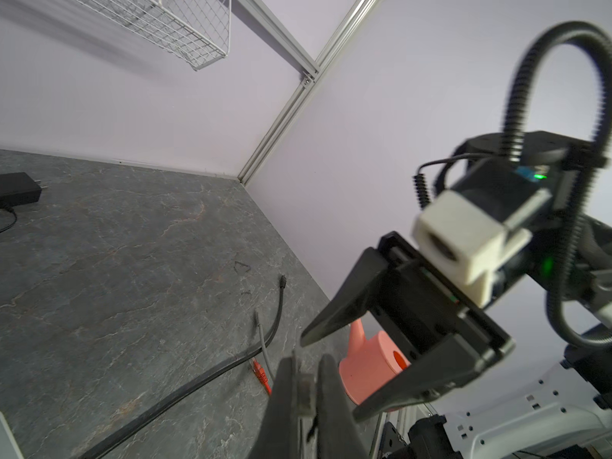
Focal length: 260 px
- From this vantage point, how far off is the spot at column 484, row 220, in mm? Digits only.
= 110
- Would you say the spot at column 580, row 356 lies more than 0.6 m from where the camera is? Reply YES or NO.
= NO.
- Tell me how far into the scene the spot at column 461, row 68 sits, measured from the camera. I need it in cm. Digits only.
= 63.8
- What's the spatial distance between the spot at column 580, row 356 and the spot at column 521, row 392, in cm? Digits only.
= 8.8
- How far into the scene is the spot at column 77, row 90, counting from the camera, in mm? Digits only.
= 421
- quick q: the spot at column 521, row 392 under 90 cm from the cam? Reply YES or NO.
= YES.
